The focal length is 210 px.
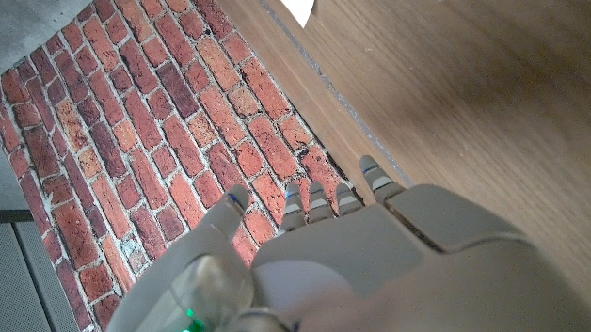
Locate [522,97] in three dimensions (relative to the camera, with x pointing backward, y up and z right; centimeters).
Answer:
(-10.1, 2.9, 10.6)

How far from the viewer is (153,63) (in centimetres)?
63.3

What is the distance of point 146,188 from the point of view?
22.94 inches

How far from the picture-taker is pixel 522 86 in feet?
0.324

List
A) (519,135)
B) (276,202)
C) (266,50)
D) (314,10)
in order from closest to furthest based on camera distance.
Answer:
1. (519,135)
2. (314,10)
3. (266,50)
4. (276,202)

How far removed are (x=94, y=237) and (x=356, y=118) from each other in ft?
2.570

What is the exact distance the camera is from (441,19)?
0.112m

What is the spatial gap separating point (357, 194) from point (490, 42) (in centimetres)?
45.1

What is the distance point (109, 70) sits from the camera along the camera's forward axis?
0.648 meters

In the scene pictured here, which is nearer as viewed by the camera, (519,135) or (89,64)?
(519,135)

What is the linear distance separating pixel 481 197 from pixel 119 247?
78.9 cm

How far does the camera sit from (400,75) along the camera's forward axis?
161 millimetres

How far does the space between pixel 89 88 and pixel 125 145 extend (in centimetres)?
22.6

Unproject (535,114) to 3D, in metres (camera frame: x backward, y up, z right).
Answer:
(-0.101, 0.022, 0.112)

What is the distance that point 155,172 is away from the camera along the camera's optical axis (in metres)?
0.585

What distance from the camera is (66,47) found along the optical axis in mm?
682

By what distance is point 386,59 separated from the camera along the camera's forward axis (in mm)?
164

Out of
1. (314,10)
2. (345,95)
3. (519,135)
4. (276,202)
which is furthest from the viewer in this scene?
(276,202)

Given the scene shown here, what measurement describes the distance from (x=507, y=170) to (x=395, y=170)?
13.4 centimetres

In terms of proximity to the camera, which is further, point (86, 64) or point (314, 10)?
point (86, 64)

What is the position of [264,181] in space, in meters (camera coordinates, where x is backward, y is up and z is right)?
(-0.545, -0.039, -0.080)

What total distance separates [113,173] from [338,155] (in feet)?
2.125

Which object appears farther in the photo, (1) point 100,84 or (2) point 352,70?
(1) point 100,84
